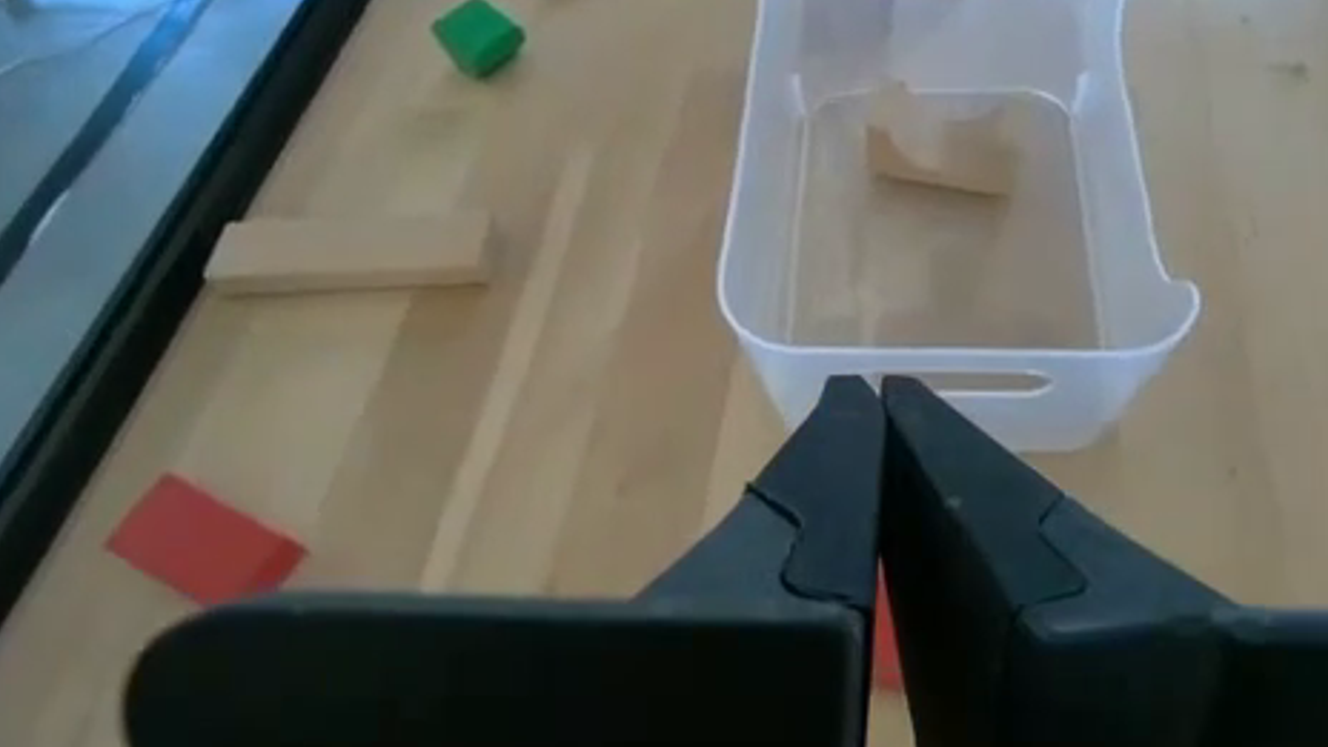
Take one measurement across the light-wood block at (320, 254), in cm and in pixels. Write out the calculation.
Physical size ~ 12.5 cm
Endpoints: (209, 257), (490, 250)
Size in the image = sqrt((490 - 209)**2 + (257 - 250)**2) = 281 px
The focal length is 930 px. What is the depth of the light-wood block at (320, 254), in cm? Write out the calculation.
Distance = focal length * physical size / size in the image = 930 * 12.5 / 281 = 41.4 cm
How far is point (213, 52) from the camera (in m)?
1.926
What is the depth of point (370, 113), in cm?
45.8
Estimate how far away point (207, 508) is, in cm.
32.6
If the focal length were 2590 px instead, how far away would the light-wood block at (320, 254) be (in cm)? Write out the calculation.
Distance = focal length * physical size / size in the image = 2590 * 12.5 / 281 = 115.2 cm
